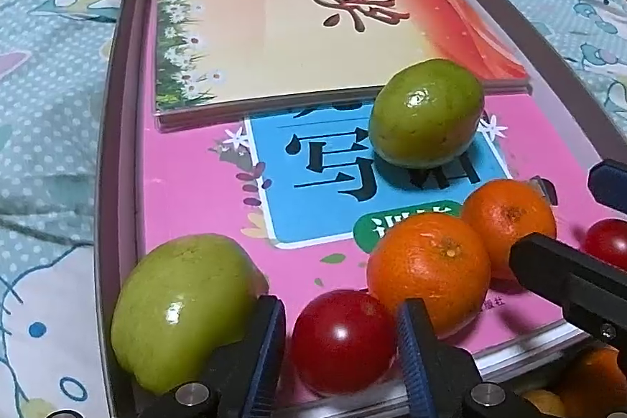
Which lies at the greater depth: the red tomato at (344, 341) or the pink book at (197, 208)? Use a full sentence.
Of the two, the red tomato at (344, 341) and the pink book at (197, 208), the farther is the pink book.
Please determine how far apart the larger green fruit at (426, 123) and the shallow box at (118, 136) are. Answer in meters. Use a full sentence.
The direct distance between the larger green fruit at (426, 123) and the shallow box at (118, 136) works out to 0.119 meters.
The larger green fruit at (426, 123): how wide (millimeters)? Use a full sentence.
A gripper closing on the larger green fruit at (426, 123) needs an opening of about 43 millimeters.
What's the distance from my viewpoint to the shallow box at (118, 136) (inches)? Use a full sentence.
From the viewpoint of this photo, the shallow box at (118, 136) is 6.1 inches away.
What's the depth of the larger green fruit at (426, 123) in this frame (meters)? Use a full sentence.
The larger green fruit at (426, 123) sits 0.164 meters from the camera.
